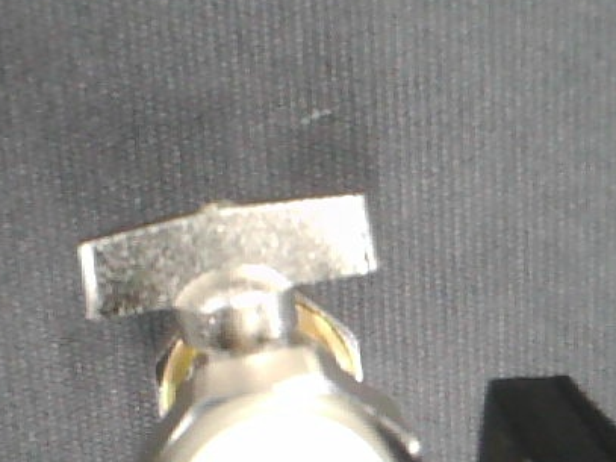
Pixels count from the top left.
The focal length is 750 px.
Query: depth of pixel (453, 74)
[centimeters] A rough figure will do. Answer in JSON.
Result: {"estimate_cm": 17}
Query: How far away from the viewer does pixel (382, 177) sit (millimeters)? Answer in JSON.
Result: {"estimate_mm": 171}
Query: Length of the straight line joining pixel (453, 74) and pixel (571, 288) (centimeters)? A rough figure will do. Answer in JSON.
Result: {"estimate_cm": 6}
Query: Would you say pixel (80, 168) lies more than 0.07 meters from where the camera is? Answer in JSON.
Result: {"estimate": true}
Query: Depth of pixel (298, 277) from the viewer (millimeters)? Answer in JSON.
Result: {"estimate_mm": 124}
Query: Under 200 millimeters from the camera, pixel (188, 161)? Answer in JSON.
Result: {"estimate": true}
